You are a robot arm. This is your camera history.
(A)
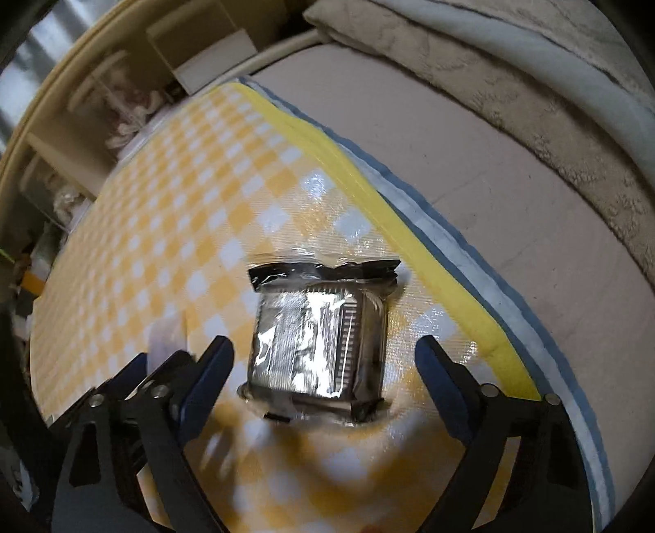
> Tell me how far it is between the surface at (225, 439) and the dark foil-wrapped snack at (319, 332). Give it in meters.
0.107
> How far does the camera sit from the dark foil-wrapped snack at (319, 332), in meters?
0.106
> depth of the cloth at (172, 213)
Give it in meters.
0.228
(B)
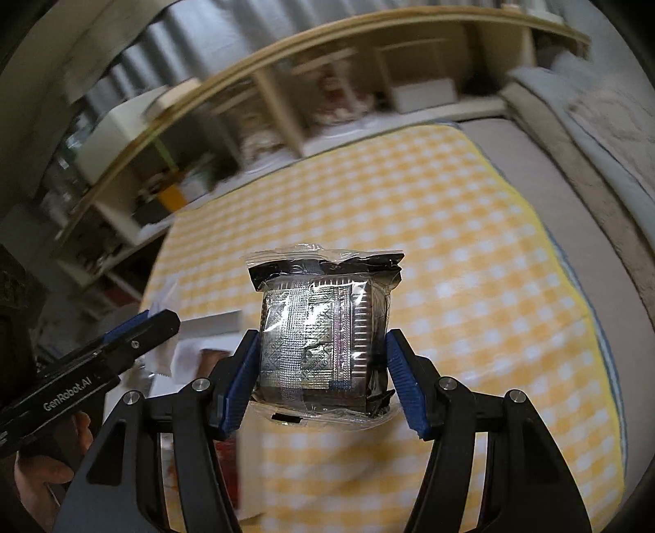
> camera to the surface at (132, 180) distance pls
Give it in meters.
0.752
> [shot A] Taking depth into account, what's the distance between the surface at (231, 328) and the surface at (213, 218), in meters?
0.098
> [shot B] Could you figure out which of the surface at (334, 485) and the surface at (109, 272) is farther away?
surface at (109, 272)
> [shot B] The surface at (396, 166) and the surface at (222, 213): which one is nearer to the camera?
surface at (396, 166)
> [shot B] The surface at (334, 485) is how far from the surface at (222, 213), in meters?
0.573
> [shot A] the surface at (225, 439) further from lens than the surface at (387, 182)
No
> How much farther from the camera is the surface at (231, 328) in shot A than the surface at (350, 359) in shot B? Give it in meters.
0.060
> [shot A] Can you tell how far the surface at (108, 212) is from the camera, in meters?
0.292
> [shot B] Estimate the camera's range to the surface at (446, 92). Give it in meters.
0.488
